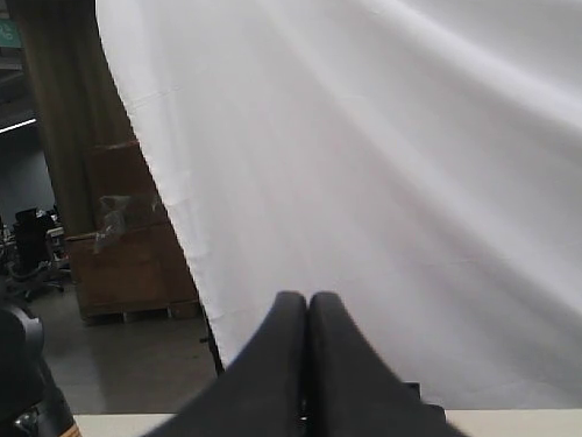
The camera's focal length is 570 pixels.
Question: is the spot at (546, 328) further away than 40 cm from cam
Options: No | Yes
Answer: Yes

Question: Calculate the distance from the white curtain @ (446, 108) to the spot at (58, 237).
Options: 396.0 cm | 900.9 cm | 597.3 cm | 1358.8 cm
Answer: 396.0 cm

Question: What's the distance to the white curtain @ (446, 108) from the camera position?
Options: 71.1 cm | 40.3 cm | 125.3 cm
Answer: 71.1 cm

Question: How much distance separates the camera from the spot at (177, 131)?
Options: 83.9 cm | 140.8 cm
Answer: 83.9 cm

Question: Which is nearer to us in this shot, the spot at (199, 72) or the spot at (58, 237)?
Options: the spot at (58, 237) | the spot at (199, 72)
Answer: the spot at (199, 72)

